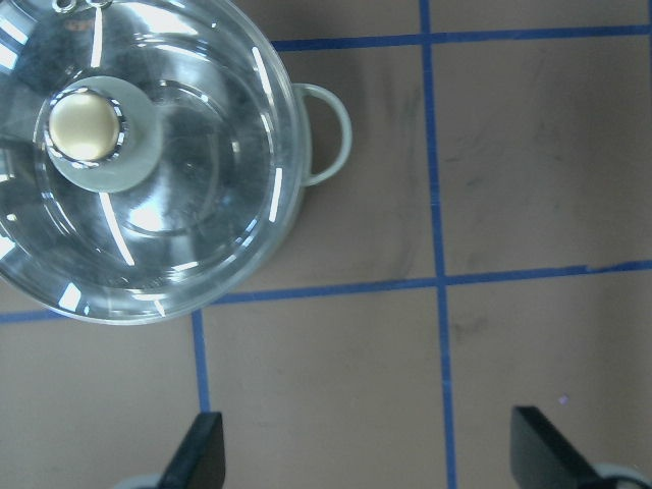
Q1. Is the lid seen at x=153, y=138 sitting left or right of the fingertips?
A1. Left

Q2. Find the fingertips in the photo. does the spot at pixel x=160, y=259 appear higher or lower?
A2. Higher

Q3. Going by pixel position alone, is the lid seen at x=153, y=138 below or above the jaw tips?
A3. Above

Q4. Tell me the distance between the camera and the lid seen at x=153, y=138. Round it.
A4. 33 centimetres

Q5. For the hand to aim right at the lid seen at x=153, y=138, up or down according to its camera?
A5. Up

